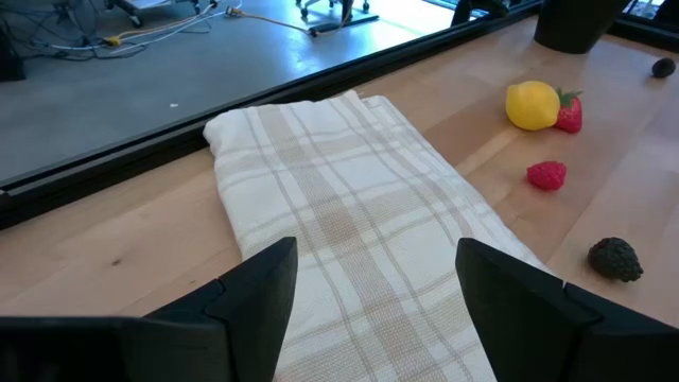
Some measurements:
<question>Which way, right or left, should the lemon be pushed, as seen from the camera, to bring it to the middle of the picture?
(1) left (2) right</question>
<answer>(1) left</answer>
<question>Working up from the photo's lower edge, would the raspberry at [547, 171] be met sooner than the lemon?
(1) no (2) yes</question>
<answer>(2) yes</answer>
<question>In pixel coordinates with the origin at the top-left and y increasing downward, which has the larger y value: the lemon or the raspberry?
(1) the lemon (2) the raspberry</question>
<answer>(2) the raspberry</answer>
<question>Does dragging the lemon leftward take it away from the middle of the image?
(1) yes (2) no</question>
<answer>(2) no</answer>
